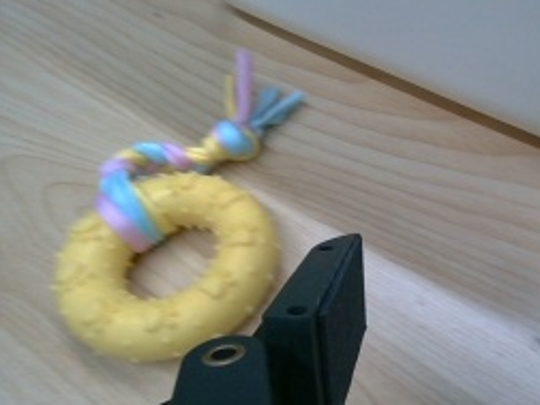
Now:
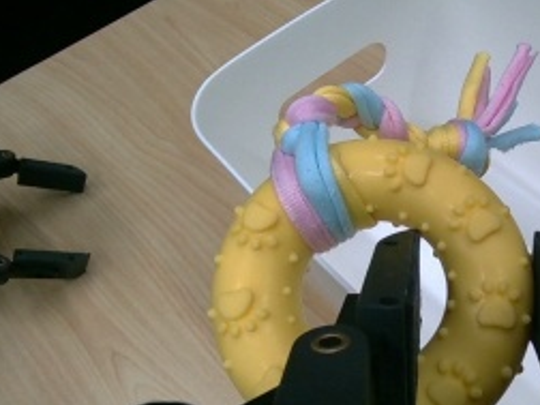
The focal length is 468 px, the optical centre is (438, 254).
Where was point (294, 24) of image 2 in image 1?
out of view
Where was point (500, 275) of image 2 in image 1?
moved
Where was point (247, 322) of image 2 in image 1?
moved
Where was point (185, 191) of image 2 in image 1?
out of view
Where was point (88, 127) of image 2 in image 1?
out of view
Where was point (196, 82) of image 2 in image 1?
out of view
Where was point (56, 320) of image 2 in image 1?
out of view
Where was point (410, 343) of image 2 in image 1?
on the gripper
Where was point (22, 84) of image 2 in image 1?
out of view
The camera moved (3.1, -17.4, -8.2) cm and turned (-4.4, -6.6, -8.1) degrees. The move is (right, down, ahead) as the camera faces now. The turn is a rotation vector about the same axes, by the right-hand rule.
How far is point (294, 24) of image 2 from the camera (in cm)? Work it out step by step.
Same point in image 1: out of view, so can't triangulate
Depth by eye ~ 23.6 cm
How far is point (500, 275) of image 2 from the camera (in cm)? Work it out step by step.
Same point in image 1: it moved, so can't triangulate
Depth by eye ~ 9.3 cm
